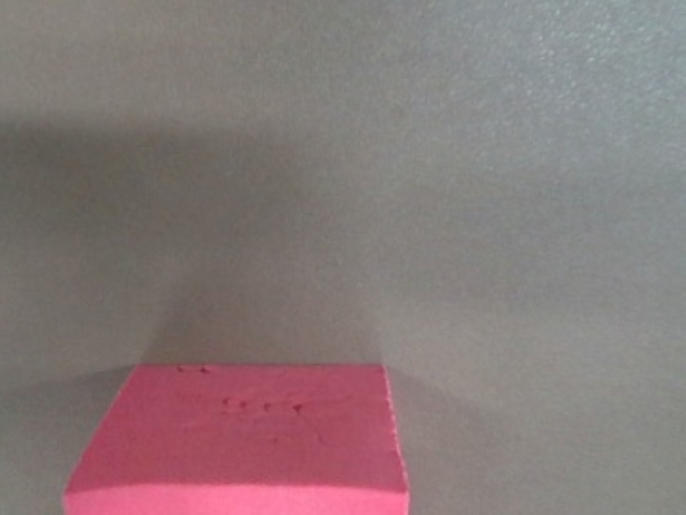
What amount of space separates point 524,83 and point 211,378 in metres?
0.097

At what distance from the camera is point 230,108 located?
16.6 centimetres

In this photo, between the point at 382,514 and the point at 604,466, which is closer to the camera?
the point at 382,514

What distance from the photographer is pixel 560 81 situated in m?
0.168

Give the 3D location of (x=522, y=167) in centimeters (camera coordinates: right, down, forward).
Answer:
(4.0, -2.0, 17.1)

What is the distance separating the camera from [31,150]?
0.167 metres

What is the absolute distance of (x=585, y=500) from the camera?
190mm

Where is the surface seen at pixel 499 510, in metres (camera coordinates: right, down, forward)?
(0.040, 0.065, 0.190)

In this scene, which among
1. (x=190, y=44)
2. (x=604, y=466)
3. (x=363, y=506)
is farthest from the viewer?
(x=604, y=466)

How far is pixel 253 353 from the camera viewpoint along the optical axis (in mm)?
179

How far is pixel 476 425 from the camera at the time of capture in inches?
7.28

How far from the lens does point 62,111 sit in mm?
166

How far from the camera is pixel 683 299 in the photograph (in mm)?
179

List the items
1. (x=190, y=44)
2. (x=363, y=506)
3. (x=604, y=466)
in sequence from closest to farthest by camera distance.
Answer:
(x=363, y=506) → (x=190, y=44) → (x=604, y=466)

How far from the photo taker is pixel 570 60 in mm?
167

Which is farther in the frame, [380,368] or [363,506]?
[380,368]

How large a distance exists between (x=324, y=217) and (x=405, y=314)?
1.20 inches

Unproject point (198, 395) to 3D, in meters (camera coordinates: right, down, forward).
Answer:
(-0.031, 0.030, 0.158)

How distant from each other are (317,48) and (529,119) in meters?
0.050

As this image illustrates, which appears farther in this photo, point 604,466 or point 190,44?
point 604,466

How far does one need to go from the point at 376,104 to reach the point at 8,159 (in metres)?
0.086

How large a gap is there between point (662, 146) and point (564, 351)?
0.052m

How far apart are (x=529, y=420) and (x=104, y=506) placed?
10.7cm
